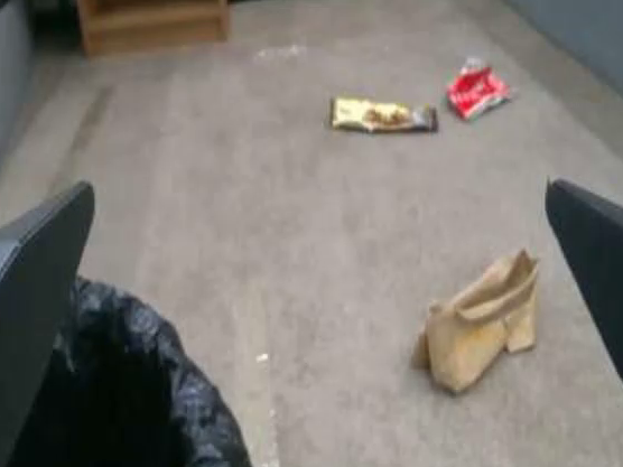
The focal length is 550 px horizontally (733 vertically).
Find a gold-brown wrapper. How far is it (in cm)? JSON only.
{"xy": [382, 114], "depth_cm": 106.6}
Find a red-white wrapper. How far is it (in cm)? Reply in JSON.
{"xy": [479, 89], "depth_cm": 109.6}
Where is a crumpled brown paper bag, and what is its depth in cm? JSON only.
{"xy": [479, 323], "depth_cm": 59.6}
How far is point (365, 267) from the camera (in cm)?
75.2
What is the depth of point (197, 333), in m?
0.686
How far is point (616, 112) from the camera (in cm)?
102.0
